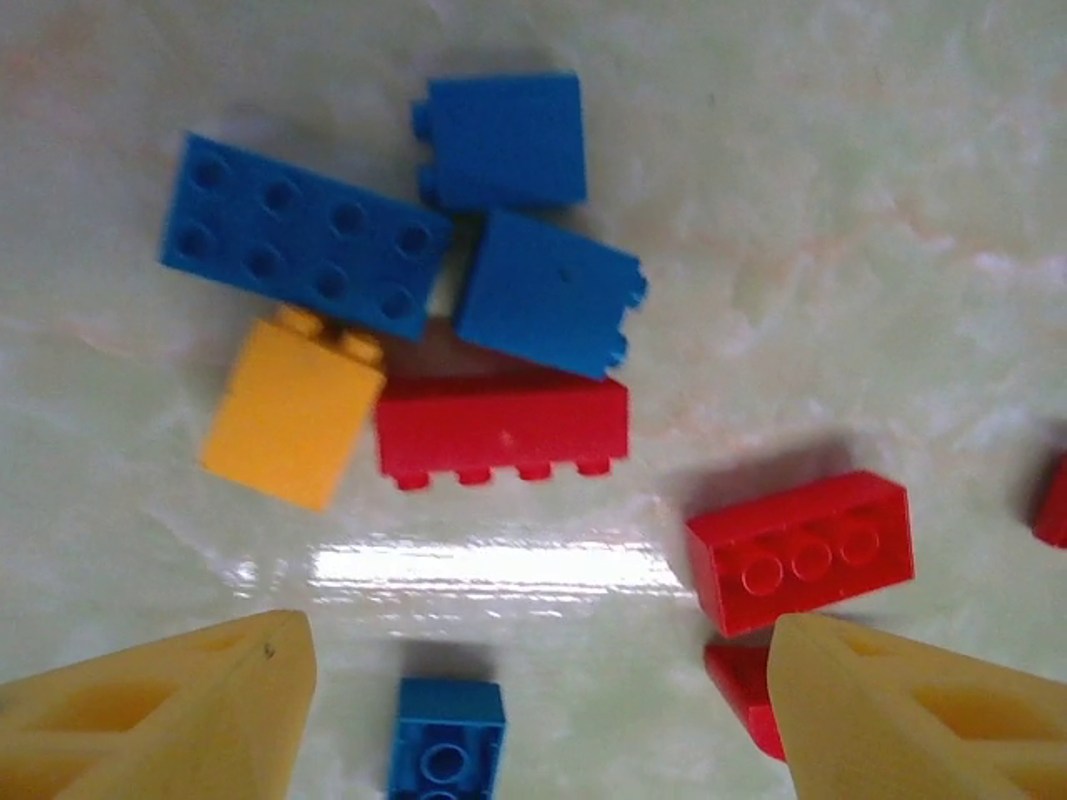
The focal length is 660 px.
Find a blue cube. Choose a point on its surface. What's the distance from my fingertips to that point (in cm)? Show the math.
Where the fingertips would meet: at (541, 604), depth ≈ 9.5 cm
Blue cube: at (257, 224), depth ≈ 15.5 cm
Ahead = object depth − fingertip depth = 15.5 − 9.5 = 6.0 cm
Right of the fingertips ≈ -6.7 cm
Down from the fingertips ≈ -7.2 cm
Total distance = √(ahead² + right² + down²) = √(6.0² + (-6.7)² + (-7.2)²) = 11.5 cm
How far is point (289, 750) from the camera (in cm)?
8.6
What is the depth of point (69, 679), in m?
0.07
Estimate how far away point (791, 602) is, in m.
0.20
